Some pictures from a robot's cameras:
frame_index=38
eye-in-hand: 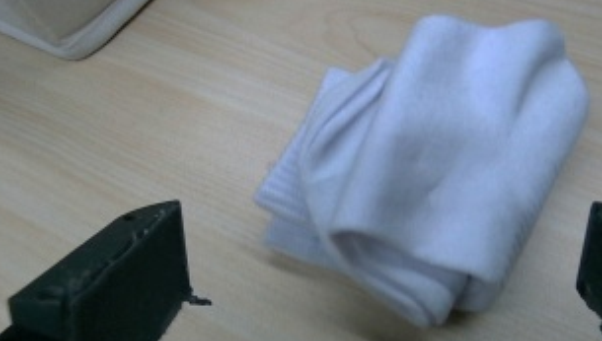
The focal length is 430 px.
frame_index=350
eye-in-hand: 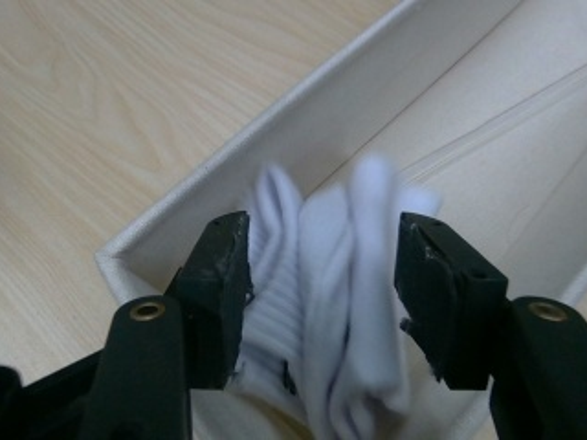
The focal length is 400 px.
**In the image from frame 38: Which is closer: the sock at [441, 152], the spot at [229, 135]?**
the sock at [441, 152]

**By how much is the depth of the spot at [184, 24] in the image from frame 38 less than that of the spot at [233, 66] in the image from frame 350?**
3.5 cm

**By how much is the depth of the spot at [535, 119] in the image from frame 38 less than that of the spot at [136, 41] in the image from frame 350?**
13.9 cm

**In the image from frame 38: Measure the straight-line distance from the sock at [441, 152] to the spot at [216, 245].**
9.0 cm

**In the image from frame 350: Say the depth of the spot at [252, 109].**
25.2 cm

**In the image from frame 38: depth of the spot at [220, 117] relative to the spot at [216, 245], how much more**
3.1 cm

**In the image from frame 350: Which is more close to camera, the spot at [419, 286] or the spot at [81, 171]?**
the spot at [419, 286]

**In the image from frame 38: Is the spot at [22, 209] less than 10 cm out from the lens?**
no

